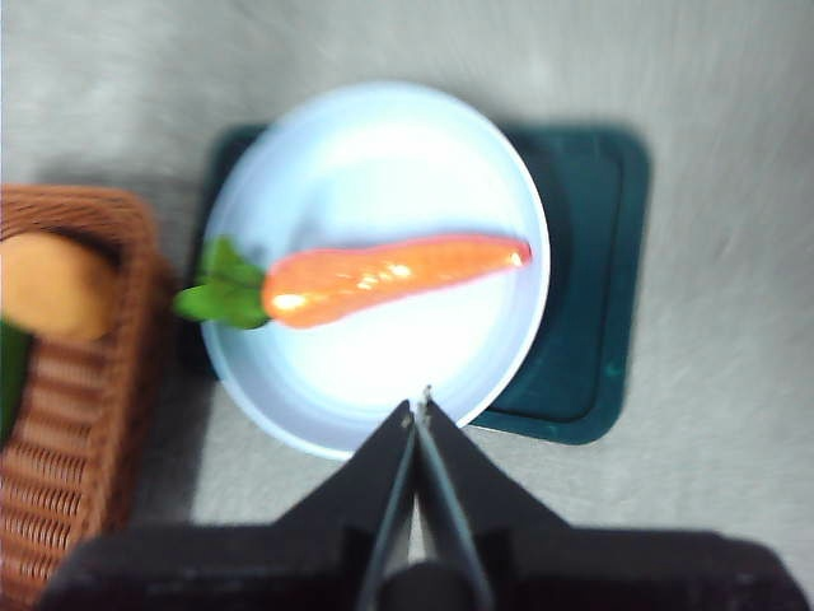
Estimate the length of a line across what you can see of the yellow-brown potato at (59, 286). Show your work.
Physical size ≈ 6.1 cm
Opposite edges: (59, 236), (59, 341)
Apparent size = 341 − 236 = 105 px
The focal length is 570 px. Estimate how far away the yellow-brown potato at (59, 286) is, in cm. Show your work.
Depth = focal length × physical size / apparent size = 570 × 6.1 / 105 = 33.1 cm
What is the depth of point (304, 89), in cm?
36.3
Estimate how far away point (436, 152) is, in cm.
30.8
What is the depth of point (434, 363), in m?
0.30
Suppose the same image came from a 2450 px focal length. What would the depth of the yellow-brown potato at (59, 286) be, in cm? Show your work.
Depth = focal length × physical size / apparent size = 2450 × 6.1 / 105 = 142.3 cm
